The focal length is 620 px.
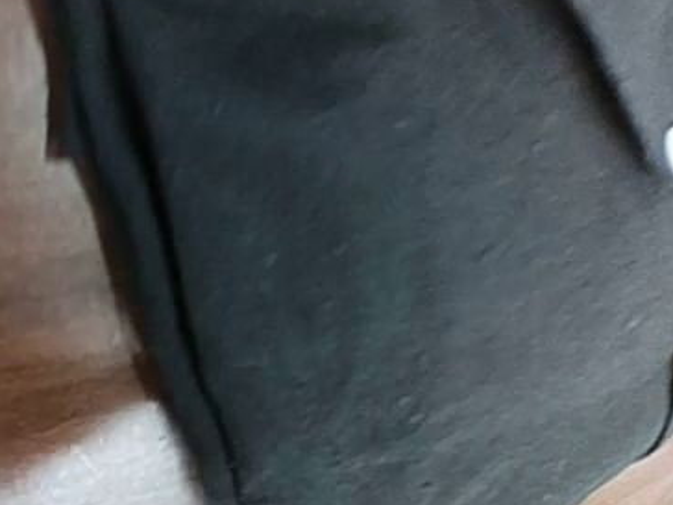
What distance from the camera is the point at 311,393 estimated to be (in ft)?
0.36

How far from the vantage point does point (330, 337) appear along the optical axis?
0.349 ft

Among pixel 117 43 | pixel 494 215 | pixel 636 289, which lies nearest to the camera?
pixel 117 43

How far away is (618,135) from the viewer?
11.4 cm

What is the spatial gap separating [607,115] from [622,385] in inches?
2.75

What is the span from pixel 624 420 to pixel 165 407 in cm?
11.7

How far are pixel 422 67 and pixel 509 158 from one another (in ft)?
0.08

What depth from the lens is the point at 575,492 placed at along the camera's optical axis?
0.508ft

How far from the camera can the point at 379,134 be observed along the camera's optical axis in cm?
9.8

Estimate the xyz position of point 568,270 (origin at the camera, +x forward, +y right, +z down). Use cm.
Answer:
(11.9, 4.6, 0.4)

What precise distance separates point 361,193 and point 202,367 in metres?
0.04

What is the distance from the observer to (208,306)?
3.94 inches

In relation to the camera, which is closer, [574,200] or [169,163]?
[169,163]

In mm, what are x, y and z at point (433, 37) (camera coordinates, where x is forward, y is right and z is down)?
(95, 16, -34)

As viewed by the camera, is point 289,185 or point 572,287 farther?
point 572,287

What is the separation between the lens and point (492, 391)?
121 millimetres

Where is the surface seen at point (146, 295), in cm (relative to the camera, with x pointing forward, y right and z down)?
(10.4, -3.3, 0.7)

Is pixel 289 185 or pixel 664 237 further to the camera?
pixel 664 237

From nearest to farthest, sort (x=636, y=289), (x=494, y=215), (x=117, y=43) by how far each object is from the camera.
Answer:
(x=117, y=43)
(x=494, y=215)
(x=636, y=289)

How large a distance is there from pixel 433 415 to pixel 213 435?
0.141ft

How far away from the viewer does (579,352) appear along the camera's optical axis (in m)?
0.13

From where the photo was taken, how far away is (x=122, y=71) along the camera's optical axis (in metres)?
0.09

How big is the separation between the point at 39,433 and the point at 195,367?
0.119 ft
